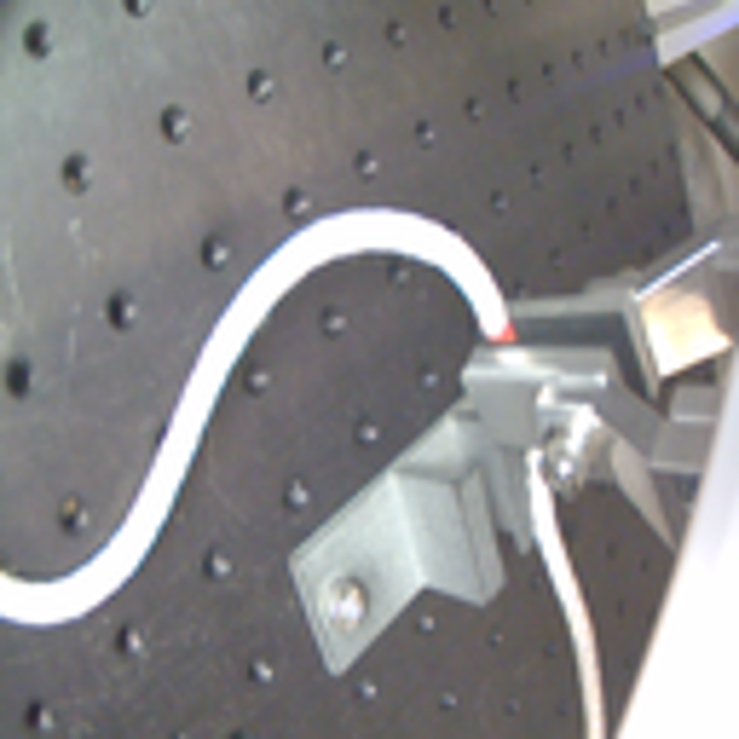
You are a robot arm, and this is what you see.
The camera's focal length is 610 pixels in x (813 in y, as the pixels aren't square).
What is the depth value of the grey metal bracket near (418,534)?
About 0.164 m.
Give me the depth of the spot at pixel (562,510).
About 0.213 m.
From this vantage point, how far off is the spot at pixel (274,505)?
About 0.145 m.
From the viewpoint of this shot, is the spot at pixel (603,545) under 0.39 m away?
Yes.
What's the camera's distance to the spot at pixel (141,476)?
About 0.126 m.
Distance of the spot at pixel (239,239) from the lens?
About 0.140 m.
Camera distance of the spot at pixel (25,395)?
About 0.113 m.
